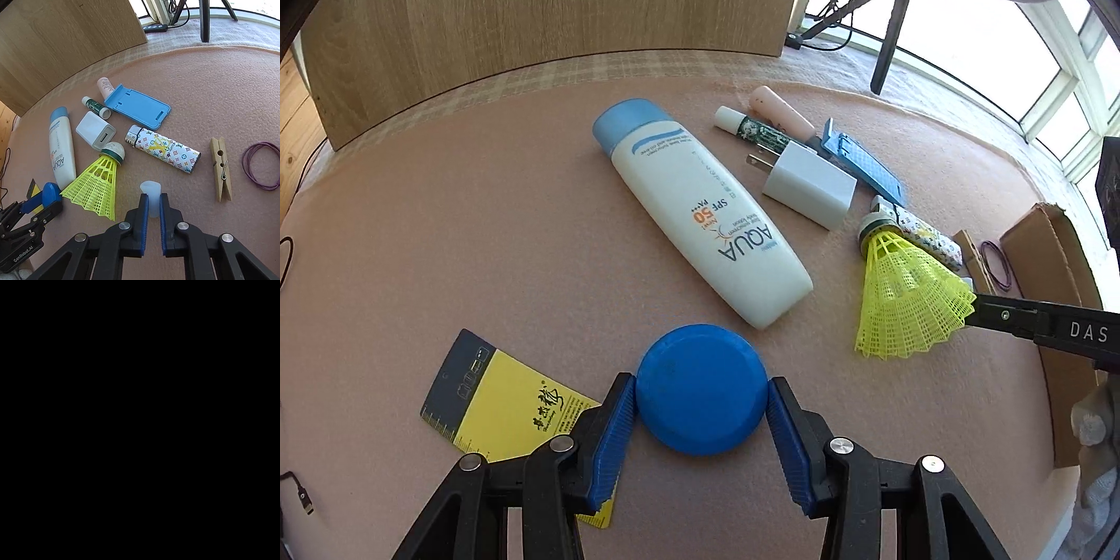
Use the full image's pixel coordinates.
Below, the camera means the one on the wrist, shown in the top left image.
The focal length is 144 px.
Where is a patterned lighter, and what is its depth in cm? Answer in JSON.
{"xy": [163, 152], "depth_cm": 13.7}
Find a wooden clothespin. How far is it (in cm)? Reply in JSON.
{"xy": [221, 168], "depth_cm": 11.5}
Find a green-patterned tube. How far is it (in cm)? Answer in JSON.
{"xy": [95, 107], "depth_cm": 17.9}
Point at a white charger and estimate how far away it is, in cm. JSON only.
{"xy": [95, 131], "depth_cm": 15.6}
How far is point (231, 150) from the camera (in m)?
0.13
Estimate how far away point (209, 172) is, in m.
0.13
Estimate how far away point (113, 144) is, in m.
0.14
